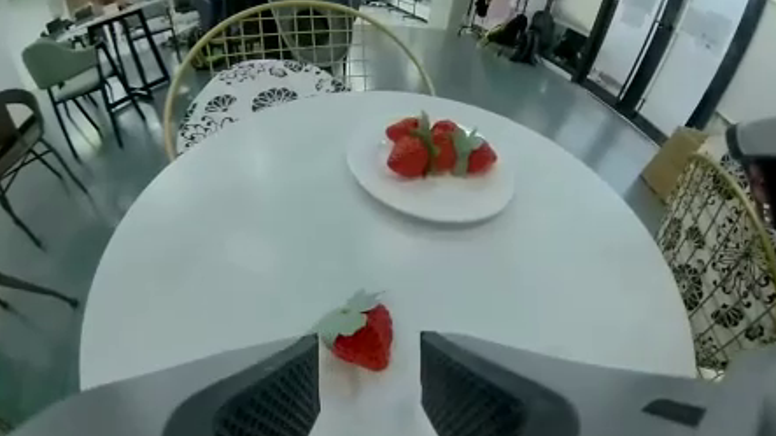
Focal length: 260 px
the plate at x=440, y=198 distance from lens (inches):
7.9
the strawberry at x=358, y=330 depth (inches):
4.2
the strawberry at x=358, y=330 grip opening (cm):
3.0
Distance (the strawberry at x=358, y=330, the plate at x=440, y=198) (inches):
5.0
